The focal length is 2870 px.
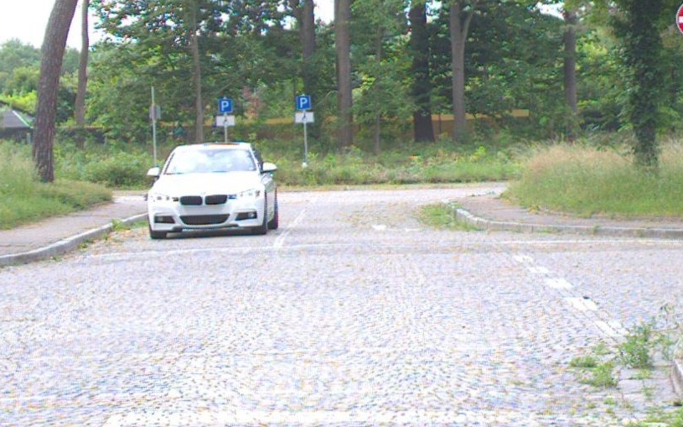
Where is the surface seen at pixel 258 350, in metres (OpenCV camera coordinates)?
(-0.57, 0.92, 19.54)

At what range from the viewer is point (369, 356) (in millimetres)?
18705

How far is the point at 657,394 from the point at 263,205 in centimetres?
2700

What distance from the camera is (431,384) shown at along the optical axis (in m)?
16.9

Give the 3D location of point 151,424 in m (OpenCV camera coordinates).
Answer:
(-0.98, 1.08, 14.81)

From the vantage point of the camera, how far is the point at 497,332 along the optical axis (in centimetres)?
2091

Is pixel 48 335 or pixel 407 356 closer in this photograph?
pixel 407 356

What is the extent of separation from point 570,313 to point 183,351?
13.8 ft

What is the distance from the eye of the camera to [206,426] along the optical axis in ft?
48.4

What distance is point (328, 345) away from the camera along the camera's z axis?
19.9 metres

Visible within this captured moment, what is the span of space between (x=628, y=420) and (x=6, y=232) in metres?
29.0

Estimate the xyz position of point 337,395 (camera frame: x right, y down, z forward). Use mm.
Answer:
(-25, 1025, 16309)

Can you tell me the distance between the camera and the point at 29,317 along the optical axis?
78.1 feet

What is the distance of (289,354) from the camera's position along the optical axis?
19.3 metres

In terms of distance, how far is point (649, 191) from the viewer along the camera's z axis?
153 feet

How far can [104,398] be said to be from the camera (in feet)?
53.6

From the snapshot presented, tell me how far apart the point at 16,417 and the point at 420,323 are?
6.80m

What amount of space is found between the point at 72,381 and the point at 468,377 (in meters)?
2.46

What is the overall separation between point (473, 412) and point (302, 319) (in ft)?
24.1
